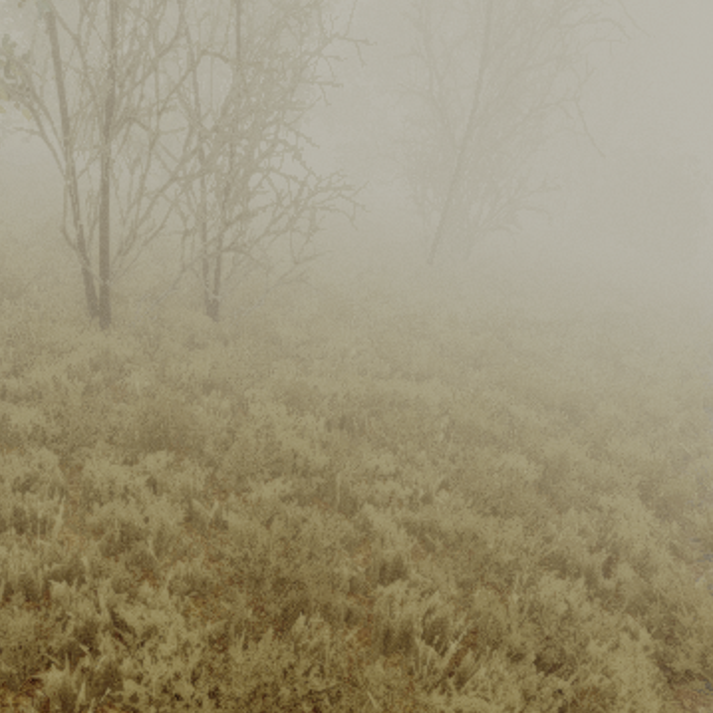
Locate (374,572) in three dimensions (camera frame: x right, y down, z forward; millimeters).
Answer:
(134, 1719, 4857)

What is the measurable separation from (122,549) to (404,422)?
3483 mm

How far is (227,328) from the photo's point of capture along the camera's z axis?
32.7ft

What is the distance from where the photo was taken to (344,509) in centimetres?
600

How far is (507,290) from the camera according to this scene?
60.7 feet

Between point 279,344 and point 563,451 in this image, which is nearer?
point 563,451

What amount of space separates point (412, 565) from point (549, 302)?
43.8ft

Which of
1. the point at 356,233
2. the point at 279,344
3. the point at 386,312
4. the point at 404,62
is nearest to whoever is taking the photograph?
the point at 279,344

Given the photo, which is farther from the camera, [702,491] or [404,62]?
[404,62]

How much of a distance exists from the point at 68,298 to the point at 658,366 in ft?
36.2

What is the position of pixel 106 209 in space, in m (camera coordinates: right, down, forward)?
(-3.30, -1.87, 8.38)

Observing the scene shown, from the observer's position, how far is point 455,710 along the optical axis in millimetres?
3282

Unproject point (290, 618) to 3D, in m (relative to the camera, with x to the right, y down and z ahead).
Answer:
(-0.44, 1.76, 4.01)

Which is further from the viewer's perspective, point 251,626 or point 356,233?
point 356,233

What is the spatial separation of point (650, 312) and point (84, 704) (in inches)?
744

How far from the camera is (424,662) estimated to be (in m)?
4.05

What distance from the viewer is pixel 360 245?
2199cm

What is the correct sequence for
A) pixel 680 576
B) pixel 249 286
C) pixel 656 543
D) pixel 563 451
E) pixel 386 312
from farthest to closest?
1. pixel 386 312
2. pixel 249 286
3. pixel 563 451
4. pixel 656 543
5. pixel 680 576

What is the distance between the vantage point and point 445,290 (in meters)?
16.5

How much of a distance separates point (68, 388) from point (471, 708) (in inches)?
197

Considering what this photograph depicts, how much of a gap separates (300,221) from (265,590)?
21.4 m
